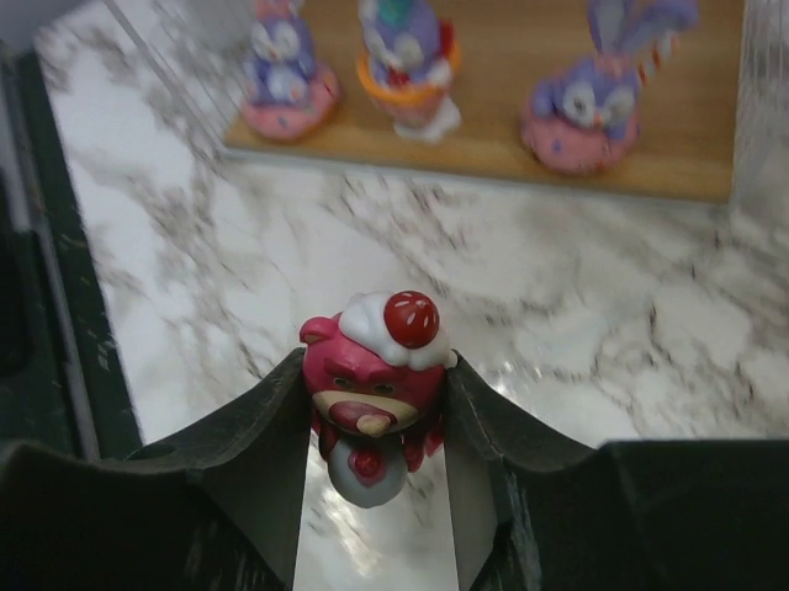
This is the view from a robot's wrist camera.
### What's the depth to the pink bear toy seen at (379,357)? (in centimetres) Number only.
12

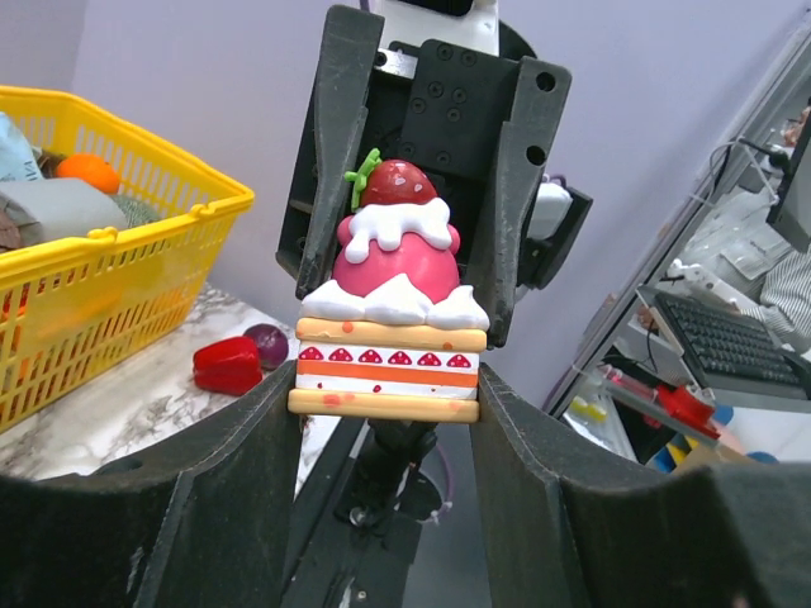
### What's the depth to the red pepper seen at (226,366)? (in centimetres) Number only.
67

